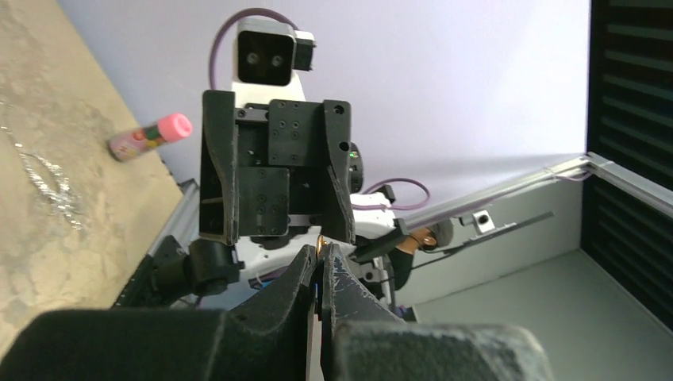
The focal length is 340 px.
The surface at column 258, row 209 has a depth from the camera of 0.24 m.
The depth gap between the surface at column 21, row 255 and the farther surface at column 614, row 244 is 3.00 m.
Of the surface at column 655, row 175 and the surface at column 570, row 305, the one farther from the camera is the surface at column 570, row 305.
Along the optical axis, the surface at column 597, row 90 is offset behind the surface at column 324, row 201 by 2.62 m.
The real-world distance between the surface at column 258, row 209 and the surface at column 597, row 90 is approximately 3.53 m.
